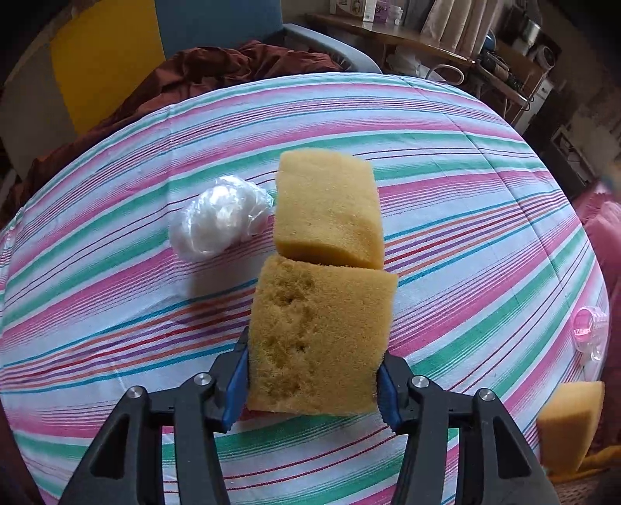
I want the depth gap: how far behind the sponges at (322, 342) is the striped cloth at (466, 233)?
Approx. 2.4 inches.
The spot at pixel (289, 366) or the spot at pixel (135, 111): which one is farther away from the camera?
The spot at pixel (135, 111).
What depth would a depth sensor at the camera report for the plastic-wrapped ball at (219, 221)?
Approx. 4.1 inches.
